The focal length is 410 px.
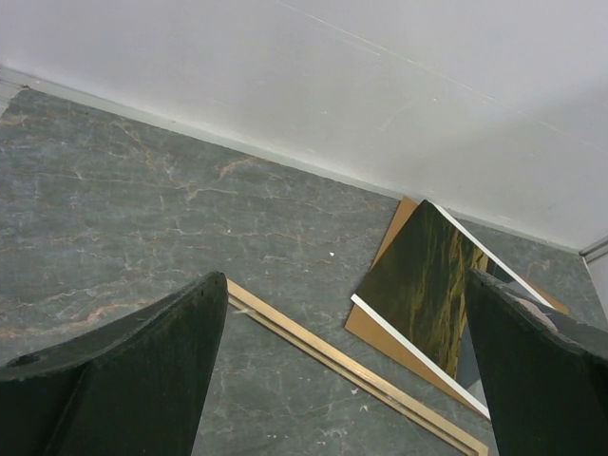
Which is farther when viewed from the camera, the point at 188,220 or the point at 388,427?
the point at 188,220

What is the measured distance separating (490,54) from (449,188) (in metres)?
0.28

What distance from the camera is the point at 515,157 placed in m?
0.69

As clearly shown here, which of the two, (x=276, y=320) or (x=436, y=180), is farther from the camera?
(x=436, y=180)

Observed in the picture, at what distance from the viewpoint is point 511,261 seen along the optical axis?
777mm

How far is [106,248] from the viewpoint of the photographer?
521mm

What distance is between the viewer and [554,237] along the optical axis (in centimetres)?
85.9

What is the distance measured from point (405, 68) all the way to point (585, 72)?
26.2 cm

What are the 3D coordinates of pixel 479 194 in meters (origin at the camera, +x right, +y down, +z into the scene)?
(0.344, -0.066, 0.772)

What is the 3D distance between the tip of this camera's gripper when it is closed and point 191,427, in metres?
0.07

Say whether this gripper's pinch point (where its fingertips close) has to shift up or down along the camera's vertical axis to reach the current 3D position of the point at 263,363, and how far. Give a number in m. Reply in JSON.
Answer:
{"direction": "down", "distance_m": 0.147}

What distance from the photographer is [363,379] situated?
0.53m

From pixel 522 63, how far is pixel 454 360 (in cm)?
44.6

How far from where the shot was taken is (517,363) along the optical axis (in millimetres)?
98

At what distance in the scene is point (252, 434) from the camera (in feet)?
1.53

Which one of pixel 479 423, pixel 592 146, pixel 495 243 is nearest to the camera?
pixel 479 423

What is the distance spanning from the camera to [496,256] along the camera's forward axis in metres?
0.77

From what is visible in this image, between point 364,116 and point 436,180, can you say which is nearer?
point 364,116

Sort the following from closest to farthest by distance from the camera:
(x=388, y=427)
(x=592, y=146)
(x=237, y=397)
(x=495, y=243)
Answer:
(x=237, y=397) → (x=388, y=427) → (x=592, y=146) → (x=495, y=243)

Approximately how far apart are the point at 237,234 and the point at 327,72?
0.26m

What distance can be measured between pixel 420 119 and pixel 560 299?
0.48 meters

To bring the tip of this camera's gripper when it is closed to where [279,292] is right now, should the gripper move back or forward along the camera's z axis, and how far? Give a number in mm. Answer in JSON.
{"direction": "forward", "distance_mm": 421}

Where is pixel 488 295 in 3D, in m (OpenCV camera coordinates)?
(0.056, 0.020, 0.118)

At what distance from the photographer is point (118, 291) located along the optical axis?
50.0 centimetres

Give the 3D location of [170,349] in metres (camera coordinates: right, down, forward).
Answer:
(-0.032, 0.030, 0.104)

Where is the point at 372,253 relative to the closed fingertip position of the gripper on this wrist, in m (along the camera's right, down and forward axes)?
(0.098, 0.022, 0.513)

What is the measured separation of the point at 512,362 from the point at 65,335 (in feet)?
1.56
